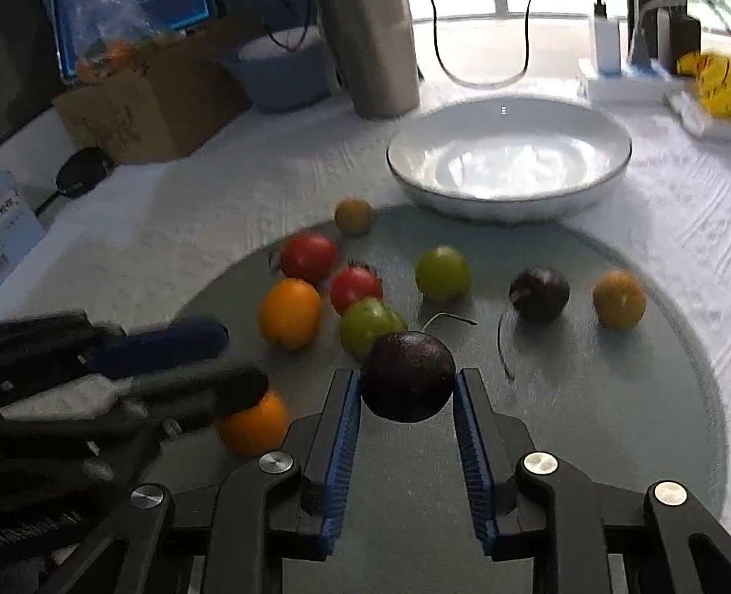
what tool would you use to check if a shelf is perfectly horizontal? a spirit level
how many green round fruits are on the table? two green ones
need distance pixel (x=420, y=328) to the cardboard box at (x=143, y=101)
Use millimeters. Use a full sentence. Measured point to point, pixel (x=420, y=328) and the cardboard box at (x=143, y=101) are 420mm apart.
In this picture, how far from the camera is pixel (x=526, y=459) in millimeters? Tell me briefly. The distance from the camera to pixel (x=526, y=459) is 78mm.
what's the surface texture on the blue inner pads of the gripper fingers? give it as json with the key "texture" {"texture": "ridged"}
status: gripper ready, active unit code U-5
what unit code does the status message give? U-5
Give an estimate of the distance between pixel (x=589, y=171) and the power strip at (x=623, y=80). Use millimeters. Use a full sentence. The Euclidean distance from pixel (x=589, y=171) to the power strip at (x=623, y=80) measures 167mm.
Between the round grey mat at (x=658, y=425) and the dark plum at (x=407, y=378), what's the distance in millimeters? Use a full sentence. Measured in 3D, the distance from the round grey mat at (x=658, y=425) to the dark plum at (x=407, y=378) is 117mm.
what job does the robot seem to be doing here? it seems to be picking up small fruits, one at a time.
